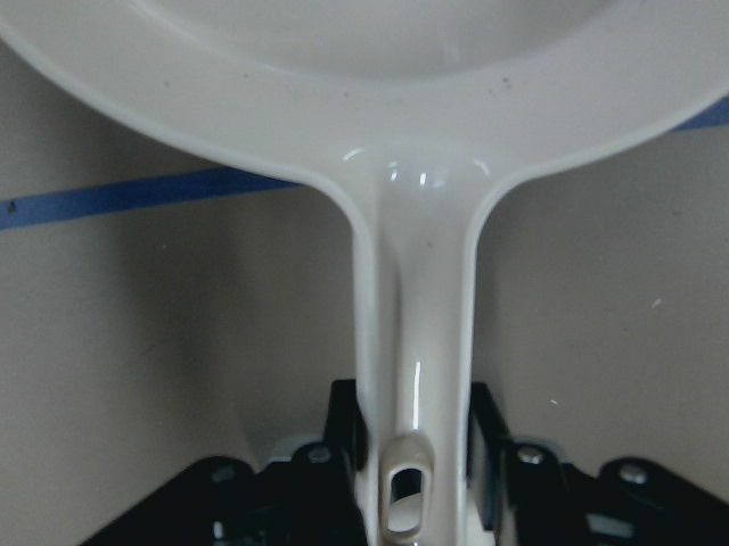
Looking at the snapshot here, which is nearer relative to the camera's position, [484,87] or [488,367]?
[484,87]

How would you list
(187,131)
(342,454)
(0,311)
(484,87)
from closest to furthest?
1. (342,454)
2. (187,131)
3. (484,87)
4. (0,311)

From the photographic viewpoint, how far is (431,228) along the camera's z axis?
5.92 inches

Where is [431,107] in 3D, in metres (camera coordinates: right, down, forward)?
(0.019, -0.050, 0.159)

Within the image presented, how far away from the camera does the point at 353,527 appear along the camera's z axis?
88mm

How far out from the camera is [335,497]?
0.09 m

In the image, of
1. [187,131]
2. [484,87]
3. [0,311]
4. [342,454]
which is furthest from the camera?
[0,311]

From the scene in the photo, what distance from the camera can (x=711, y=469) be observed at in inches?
9.68

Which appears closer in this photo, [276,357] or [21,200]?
[21,200]

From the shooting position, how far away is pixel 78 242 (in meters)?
0.18

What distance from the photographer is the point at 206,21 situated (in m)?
0.16

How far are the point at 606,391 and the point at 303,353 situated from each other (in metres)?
0.13

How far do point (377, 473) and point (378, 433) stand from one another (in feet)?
0.04

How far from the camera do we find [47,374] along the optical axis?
19.7cm

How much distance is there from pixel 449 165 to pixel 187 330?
0.11 m

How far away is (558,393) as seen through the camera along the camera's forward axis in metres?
0.22

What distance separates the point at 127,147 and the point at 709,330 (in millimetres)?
233

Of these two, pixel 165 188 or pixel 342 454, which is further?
pixel 165 188

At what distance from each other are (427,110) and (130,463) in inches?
7.11

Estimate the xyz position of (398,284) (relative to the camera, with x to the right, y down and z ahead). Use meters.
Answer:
(0.008, 0.004, 0.149)

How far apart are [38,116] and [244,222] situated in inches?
2.77

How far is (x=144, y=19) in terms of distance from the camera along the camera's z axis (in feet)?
0.49

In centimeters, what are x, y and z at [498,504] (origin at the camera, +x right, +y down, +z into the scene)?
(2.7, 4.8, 10.9)
